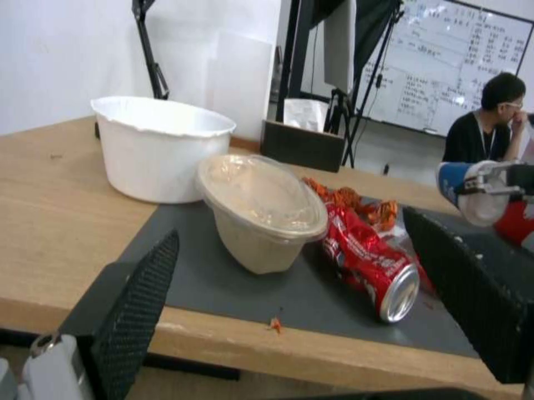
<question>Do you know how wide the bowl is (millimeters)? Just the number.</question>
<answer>172</answer>
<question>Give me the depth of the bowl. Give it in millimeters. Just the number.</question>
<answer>277</answer>
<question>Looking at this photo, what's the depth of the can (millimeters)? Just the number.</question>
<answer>297</answer>
